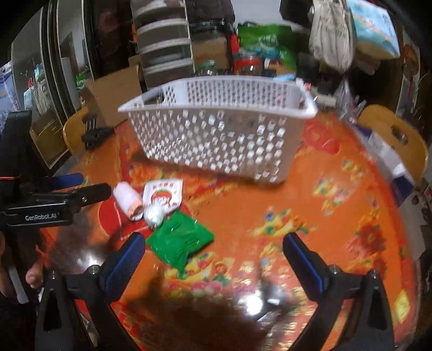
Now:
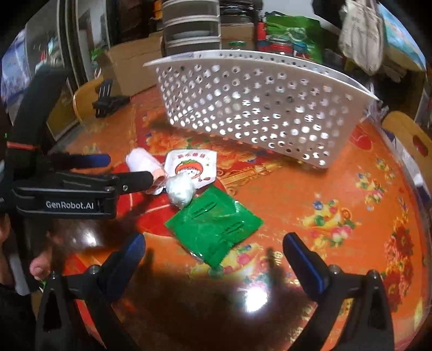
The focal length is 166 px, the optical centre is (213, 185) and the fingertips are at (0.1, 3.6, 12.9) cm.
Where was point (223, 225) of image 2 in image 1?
[183, 240]
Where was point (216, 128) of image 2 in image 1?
[182, 159]
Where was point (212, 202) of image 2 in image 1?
[177, 223]
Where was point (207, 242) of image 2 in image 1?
[172, 252]
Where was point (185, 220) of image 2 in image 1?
[158, 237]
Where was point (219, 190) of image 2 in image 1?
[183, 213]
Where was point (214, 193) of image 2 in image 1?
[180, 215]
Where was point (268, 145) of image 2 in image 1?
[224, 170]
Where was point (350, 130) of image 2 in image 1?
[293, 147]
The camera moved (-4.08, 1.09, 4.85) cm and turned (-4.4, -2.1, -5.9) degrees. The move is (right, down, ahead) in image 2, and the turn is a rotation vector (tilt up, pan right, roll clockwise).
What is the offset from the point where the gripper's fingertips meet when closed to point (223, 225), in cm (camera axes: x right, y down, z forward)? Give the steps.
In image 1: (183, 240)
Lens distortion: too large to triangulate
Depth: about 13.7 cm
Right of the camera = (x - centre x) * depth / focal length = (223 - 213) * 13.7 / 166 = 0.8 cm
Down from the camera = (y - centre y) * depth / focal length = (225 - 185) * 13.7 / 166 = 3.3 cm
Offset = (right, down, depth) - fingertips = (0.8, 3.3, 13.7) - (0.1, 3.6, 12.9) = (0.7, -0.3, 0.8) cm
Would closing now pinch that exact spot? maybe
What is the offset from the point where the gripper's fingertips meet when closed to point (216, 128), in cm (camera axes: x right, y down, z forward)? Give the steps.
In image 1: (182, 159)
Lens distortion: small
With the camera's turn undone = (182, 159) rotated by (4.4, 2.1, 5.9) degrees = (191, 143)
Disparity in x = 191 - 216 = -25 px
Pixels from centre = 191 - 213 = -22 px
Depth = (focal length * move right - pixels from centre * move ahead) / disparity = (166 * (-4.08) - (-22) * 4.85) / (-25) = (-677.28 - (-106.7)) / (-25) = -570.58 / (-25) = 22.8 cm
Right of the camera: about 0.4 cm
Down from the camera: about -8.1 cm
Offset = (right, down, depth) - fingertips = (0.4, -8.1, 22.8) - (0.1, 3.6, 12.9) = (0.3, -11.7, 9.9) cm
Would closing now pinch that exact spot? no
